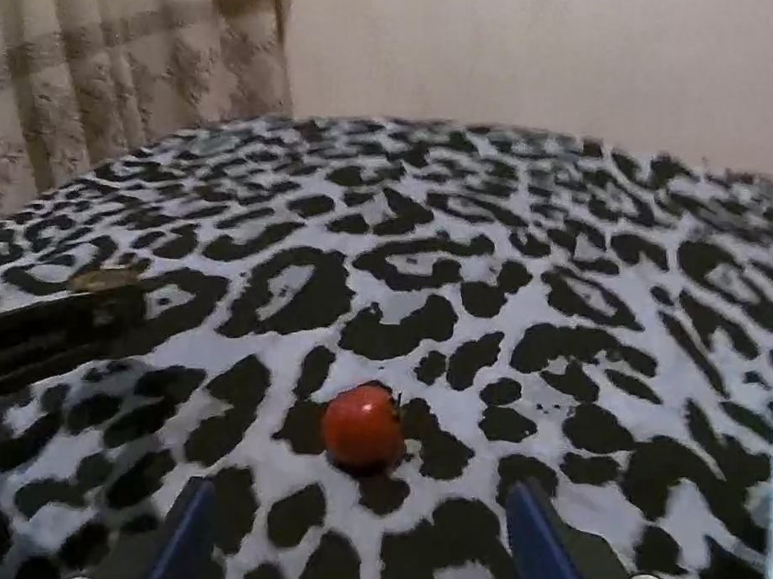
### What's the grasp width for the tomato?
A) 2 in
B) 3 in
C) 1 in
C

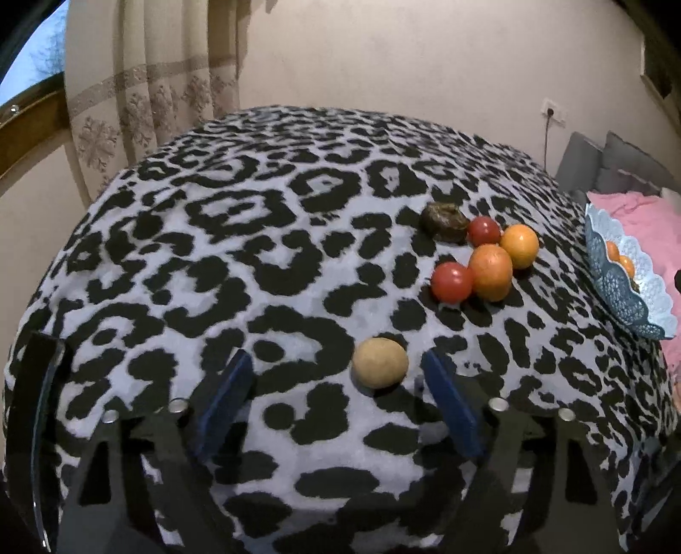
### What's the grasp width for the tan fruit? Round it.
1 in

